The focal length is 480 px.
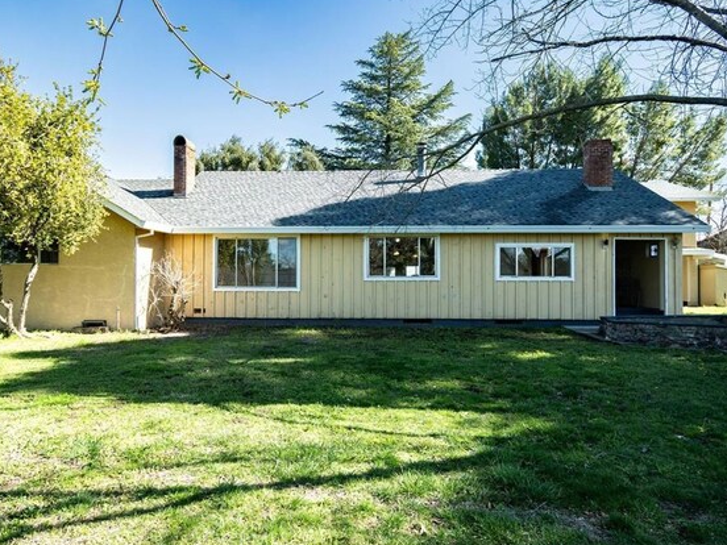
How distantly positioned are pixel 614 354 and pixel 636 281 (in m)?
8.05

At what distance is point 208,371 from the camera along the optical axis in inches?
268

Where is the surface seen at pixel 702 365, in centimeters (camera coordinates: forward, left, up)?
(758, -527, -144)

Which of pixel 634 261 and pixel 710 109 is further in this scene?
pixel 634 261

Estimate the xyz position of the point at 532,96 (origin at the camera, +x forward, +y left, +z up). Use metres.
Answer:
(5.54, -1.93, 2.01)

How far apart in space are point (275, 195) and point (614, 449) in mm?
12191

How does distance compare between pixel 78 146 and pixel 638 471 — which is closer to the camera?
pixel 638 471

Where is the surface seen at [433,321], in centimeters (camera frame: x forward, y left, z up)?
(1265, -184, -129)

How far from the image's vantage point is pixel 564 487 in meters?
3.26

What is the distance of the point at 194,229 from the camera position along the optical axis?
12.4 m

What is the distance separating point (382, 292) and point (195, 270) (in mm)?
5021

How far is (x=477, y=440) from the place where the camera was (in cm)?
414

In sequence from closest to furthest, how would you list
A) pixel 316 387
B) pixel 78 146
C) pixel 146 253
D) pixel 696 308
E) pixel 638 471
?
pixel 638 471 < pixel 316 387 < pixel 78 146 < pixel 146 253 < pixel 696 308

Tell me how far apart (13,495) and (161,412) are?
1.78m

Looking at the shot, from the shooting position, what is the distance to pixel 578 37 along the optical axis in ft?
15.3

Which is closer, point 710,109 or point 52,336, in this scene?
point 710,109

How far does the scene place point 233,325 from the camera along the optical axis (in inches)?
483

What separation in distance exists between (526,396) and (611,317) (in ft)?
18.3

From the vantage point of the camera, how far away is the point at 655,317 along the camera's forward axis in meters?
9.96

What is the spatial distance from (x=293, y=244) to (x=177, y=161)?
4.88 meters

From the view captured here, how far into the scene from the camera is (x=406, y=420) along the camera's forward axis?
15.3ft

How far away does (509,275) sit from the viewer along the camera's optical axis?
12.5m

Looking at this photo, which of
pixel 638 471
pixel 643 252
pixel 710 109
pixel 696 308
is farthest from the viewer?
pixel 696 308
